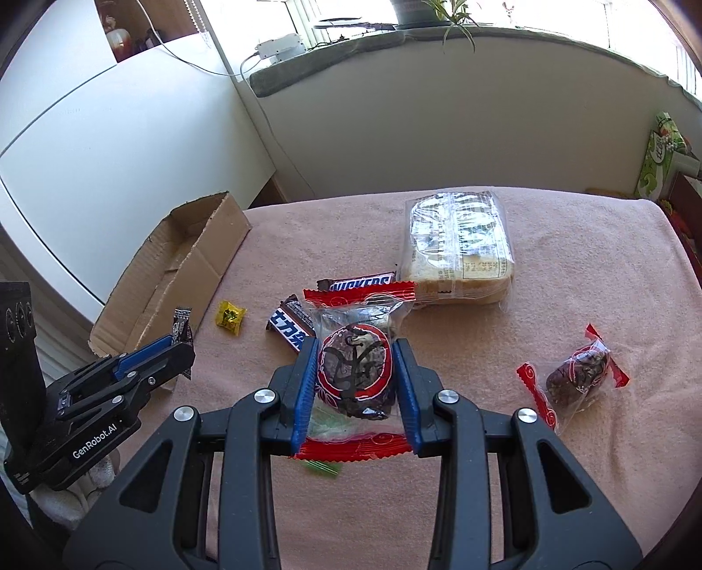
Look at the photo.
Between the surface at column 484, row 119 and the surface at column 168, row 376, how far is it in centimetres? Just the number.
72.2
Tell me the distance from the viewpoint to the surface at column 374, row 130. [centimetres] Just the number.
60.8
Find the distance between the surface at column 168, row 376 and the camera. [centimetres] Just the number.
13.2
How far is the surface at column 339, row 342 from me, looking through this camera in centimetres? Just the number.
10.4
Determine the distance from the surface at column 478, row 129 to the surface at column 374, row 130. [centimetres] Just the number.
26.2
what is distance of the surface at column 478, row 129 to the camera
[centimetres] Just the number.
53.4
